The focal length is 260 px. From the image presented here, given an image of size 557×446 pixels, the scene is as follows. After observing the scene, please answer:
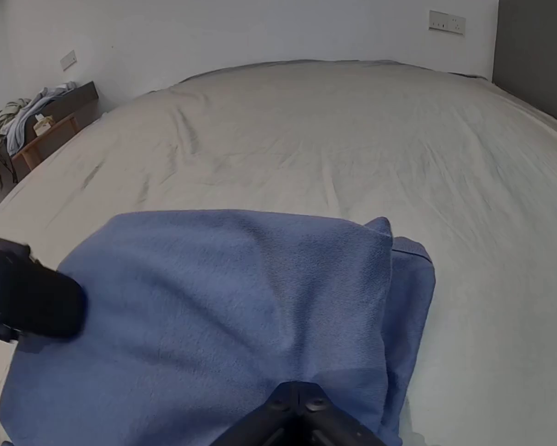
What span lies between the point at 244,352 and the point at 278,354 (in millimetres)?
18

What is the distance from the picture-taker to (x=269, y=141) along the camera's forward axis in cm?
34.1

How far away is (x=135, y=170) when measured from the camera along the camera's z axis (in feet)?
1.176

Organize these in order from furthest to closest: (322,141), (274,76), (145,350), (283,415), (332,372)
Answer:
(274,76), (322,141), (145,350), (332,372), (283,415)

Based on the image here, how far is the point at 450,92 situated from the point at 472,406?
0.749m

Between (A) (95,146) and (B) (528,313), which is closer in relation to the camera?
(B) (528,313)

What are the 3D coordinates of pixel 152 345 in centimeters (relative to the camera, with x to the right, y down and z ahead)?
(-7.0, 6.3, 12.0)

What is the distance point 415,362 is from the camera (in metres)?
0.105

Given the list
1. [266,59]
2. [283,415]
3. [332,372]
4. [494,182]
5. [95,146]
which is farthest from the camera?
[266,59]

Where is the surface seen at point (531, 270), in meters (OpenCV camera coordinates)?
(0.193, 0.026, 0.134)

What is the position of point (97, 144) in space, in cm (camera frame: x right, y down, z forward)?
(-51.0, -24.2, 61.7)

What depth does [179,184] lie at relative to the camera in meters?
0.289

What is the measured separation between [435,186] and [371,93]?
0.382 metres

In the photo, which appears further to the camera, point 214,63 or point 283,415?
point 214,63

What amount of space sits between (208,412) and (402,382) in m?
0.095

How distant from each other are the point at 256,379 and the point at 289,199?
0.520 feet

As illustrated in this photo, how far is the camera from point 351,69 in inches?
32.30

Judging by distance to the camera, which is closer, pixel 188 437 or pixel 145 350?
pixel 188 437

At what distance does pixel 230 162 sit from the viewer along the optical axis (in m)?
0.307

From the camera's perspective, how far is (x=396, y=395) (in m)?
0.097

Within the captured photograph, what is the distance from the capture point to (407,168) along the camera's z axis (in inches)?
9.97

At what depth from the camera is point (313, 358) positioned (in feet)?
0.333

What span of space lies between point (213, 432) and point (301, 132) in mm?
346
